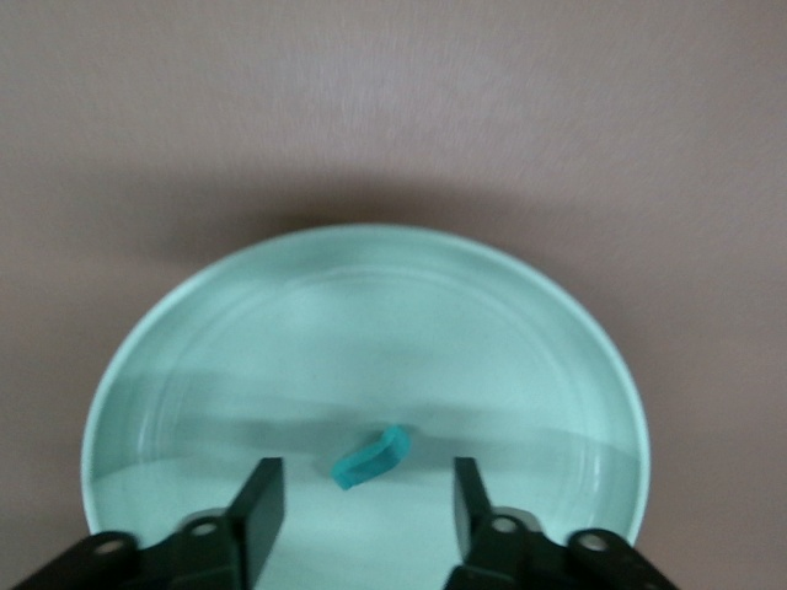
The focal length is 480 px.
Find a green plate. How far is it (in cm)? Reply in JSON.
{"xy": [185, 355], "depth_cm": 16.3}
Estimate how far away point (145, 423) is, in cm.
16.6
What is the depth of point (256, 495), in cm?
13.1
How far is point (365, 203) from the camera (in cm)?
16.4
